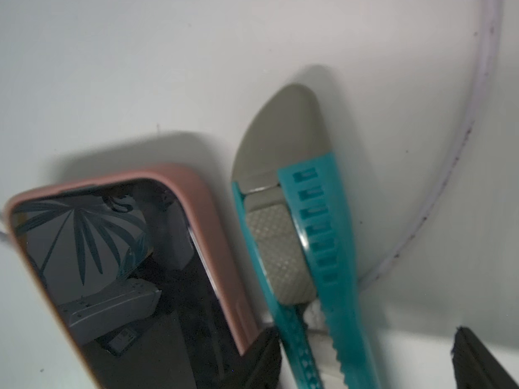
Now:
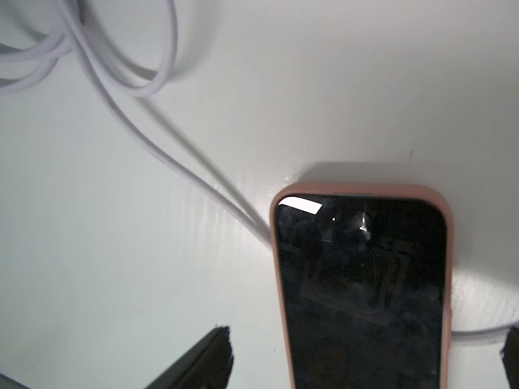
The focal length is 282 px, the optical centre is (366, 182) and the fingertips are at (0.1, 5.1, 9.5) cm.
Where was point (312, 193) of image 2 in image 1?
[39, 196]
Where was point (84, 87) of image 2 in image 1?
out of view
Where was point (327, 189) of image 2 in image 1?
[54, 189]
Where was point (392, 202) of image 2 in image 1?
[118, 187]
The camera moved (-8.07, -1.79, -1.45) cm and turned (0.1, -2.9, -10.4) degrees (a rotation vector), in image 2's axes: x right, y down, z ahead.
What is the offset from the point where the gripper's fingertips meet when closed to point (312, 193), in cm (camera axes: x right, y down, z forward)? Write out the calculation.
Same point in image 1: (39, 196)
Lens distortion: small
Corrected for the turn = (39, 196) rotated by (-0.1, 2.9, 10.4) degrees = (73, 141)
Parallax in x = 73 - 312 = -239 px
Pixels from centre = 73 - 366 = -293 px
Depth = (focal length * move right - pixels from centre * move ahead) / parallax = (282 * (-8.07) - (-293) * (-1.45)) / (-239) = (-2275.74 - 424.85) / (-239) = -2700.59 / (-239) = 11.3 cm
Right of the camera = (x - centre x) * depth / focal length = (312 - 366) * 11.3 / 282 = -2.2 cm
Down from the camera = (y - centre y) * depth / focal length = (193 - 182) * 11.3 / 282 = 0.4 cm
From the fingertips = (right, down, depth) - fingertips = (-2.2, 0.4, 11.3) - (0.1, 5.1, 9.5) = (-2.3, -4.7, 1.8) cm
Would the fingertips close on that exact spot? no
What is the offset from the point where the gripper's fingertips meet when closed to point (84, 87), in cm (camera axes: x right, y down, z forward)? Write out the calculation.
Same point in image 1: out of view, so can't triangulate
Depth ≈ 13.9 cm
Right of the camera ≈ -13.9 cm
Down from the camera ≈ -4.4 cm
From the fingertips = (right, down, depth) - fingertips = (-13.9, -4.4, 13.9) - (0.1, 5.1, 9.5) = (-14.0, -9.5, 4.4) cm
Would the fingertips close on that exact spot? no
